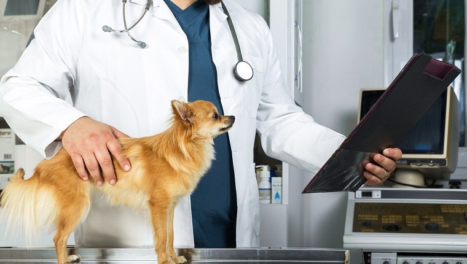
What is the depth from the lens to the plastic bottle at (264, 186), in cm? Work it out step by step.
Edge pixels: (264, 165), (264, 203)
Physical span parallel to the image plane ≈ 14.3 cm
Apparent span = 203 - 165 = 38 px
Focal length ≈ 500 px
Distance = focal length × physical span / apparent span = 500 × 14.3 / 38 = 188.2 cm
